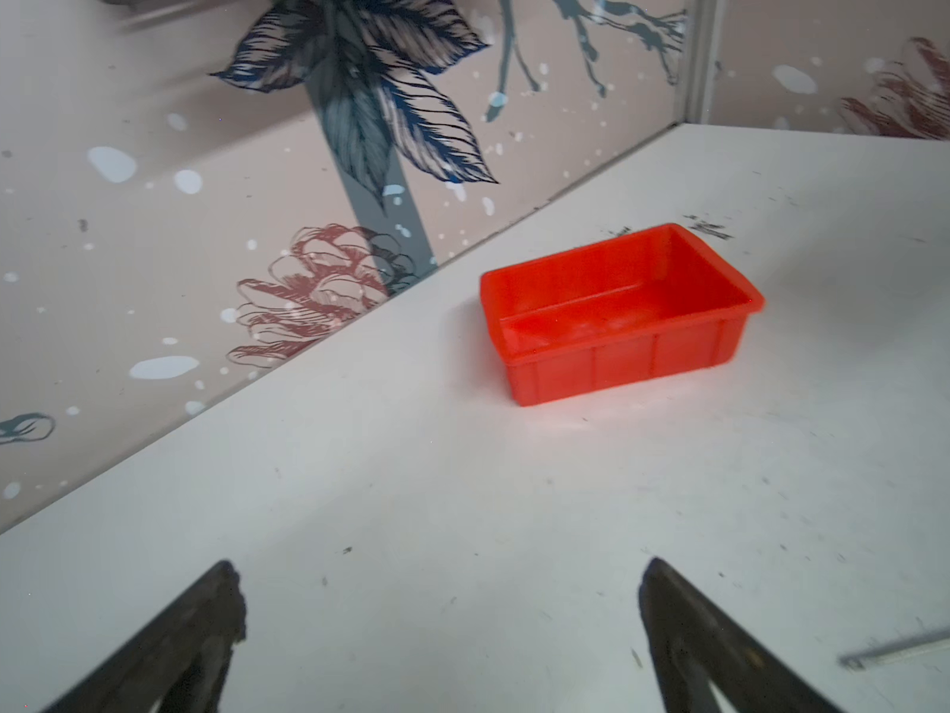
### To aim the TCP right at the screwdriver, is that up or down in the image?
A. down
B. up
A

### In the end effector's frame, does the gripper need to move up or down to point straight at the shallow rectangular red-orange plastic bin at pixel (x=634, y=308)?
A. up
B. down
B

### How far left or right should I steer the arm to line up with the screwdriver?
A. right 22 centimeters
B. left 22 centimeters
A

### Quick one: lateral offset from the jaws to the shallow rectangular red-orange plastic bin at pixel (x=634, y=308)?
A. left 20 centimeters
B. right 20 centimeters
B

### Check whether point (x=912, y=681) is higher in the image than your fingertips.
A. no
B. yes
A

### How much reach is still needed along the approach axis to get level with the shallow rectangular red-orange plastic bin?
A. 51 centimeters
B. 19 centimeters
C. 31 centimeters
C

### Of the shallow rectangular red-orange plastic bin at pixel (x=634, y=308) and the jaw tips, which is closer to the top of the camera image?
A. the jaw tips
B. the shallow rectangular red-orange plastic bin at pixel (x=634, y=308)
B

